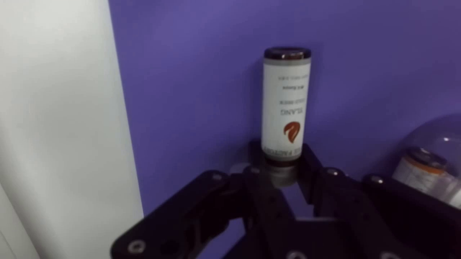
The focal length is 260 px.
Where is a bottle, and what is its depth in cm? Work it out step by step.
Location: (287, 60)
Edges: (262, 103), (306, 105)
Size in pixels = sqrt((306 - 262)^2 + (105 - 103)^2) = 44 px
Actual size ≈ 2.3 cm
Distance from the camera = focal length * actual size / size in pixels = 260 * 2.3 / 44 = 13.6 cm
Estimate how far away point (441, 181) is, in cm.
16.7
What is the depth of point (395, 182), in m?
0.119
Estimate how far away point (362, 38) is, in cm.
15.2
